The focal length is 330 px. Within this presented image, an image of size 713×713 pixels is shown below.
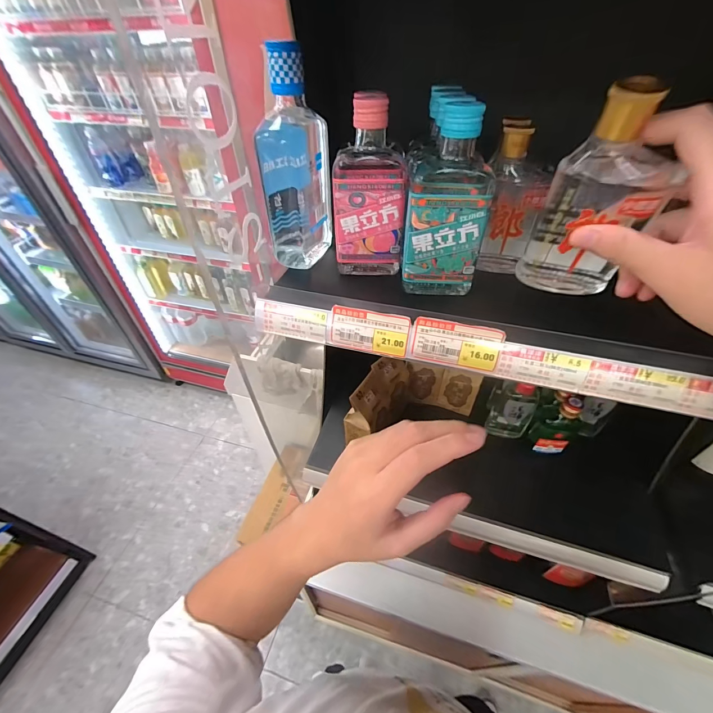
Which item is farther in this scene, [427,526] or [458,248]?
[458,248]

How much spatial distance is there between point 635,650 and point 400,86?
1.12 metres

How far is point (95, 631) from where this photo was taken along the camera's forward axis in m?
1.34

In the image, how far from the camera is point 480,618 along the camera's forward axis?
69.3 cm

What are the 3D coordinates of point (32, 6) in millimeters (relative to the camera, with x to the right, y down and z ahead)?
(-1061, -1145, 1078)

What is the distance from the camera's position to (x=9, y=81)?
116.1 centimetres

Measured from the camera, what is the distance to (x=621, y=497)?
25.40 inches

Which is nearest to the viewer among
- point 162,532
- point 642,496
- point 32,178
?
point 642,496

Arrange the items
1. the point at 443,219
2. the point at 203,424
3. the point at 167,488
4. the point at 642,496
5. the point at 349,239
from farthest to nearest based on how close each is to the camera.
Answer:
the point at 203,424 > the point at 167,488 > the point at 642,496 > the point at 349,239 > the point at 443,219

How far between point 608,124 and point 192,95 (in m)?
1.33

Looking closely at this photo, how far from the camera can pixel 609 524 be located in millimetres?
655

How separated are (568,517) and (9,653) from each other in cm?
204.9

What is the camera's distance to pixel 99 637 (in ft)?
4.37

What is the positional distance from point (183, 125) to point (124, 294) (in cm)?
120.0

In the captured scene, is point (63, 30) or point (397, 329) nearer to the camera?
point (397, 329)

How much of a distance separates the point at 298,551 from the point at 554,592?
2.263ft

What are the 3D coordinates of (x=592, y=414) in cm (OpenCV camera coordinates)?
(41.0, 10.1, 57.3)

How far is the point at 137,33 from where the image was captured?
3.349ft

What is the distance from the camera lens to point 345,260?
1.133 ft

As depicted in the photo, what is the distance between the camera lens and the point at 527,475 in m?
0.76

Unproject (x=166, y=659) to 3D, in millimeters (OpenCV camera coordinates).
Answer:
(-167, 266, 289)

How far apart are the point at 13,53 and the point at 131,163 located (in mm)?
499

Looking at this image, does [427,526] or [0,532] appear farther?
[0,532]
